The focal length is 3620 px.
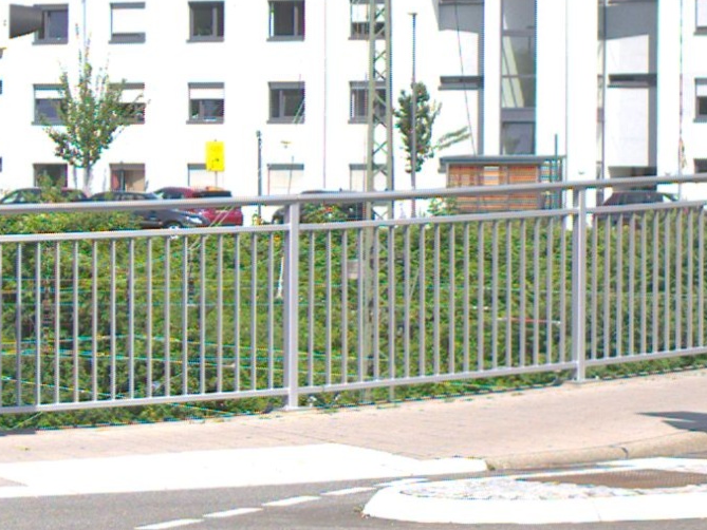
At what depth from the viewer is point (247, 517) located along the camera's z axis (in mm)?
16613

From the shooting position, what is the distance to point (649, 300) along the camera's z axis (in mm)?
23968

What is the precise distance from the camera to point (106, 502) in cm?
1786

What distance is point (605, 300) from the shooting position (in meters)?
23.6

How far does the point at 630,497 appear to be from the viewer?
16.5 meters

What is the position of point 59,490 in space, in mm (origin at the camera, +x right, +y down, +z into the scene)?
(-1498, 1144, 18462)

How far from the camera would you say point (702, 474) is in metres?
17.9

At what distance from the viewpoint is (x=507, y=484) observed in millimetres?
17356

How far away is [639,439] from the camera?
67.9 feet

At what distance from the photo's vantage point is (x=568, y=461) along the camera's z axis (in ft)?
65.5

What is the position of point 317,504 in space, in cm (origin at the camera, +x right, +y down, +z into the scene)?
(-17, 114, 1740)

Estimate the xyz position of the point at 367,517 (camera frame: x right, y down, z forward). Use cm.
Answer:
(6, 115, 1660)
